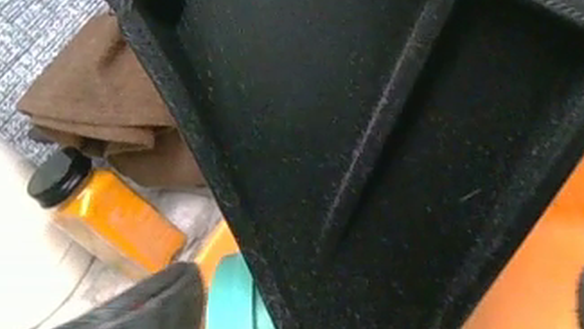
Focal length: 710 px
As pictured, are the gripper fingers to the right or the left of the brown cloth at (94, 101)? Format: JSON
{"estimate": "right"}
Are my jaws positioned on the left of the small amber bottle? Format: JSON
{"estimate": false}
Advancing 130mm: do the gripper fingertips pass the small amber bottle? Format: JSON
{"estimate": false}
